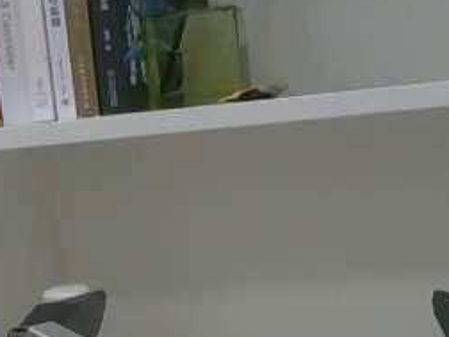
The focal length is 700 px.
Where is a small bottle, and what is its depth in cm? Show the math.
Pixel: (193, 43)
Edge pixels: (145, 46), (242, 37)
Apparent size = sqrt((242 - 145)**2 + (46 - 37)**2) = 97 px
Actual size ~ 9.1 cm
Distance = focal length * actual size / apparent size = 700 * 9.1 / 97 = 65.7 cm
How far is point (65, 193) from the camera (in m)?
0.801
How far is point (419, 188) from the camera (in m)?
0.740
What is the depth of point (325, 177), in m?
0.755
